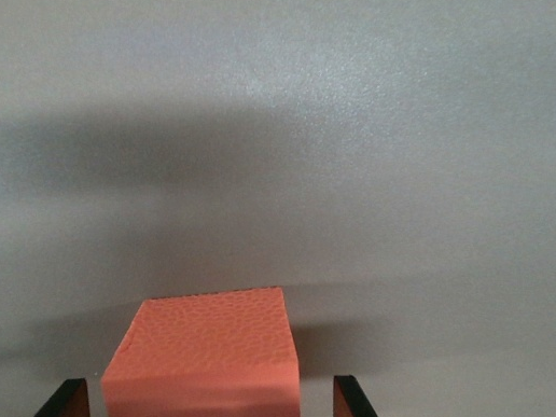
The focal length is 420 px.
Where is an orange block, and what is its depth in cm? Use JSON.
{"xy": [202, 374], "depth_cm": 11.8}
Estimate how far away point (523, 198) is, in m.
0.158
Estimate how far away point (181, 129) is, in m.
0.152
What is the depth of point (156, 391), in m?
0.119
